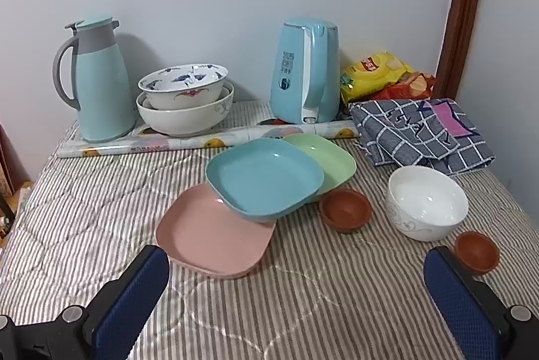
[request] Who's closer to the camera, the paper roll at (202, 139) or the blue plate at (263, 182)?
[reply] Pretty sure it's the blue plate.
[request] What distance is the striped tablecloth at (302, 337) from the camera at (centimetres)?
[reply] It's about 28.0 centimetres away.
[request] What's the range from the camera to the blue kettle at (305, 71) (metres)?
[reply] I'd say 0.544 metres.
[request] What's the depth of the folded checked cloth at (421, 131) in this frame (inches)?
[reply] It's roughly 22.0 inches from the lens.
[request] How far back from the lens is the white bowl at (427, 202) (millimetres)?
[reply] About 426 millimetres.
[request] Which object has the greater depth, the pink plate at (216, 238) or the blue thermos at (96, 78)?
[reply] Probably the blue thermos.
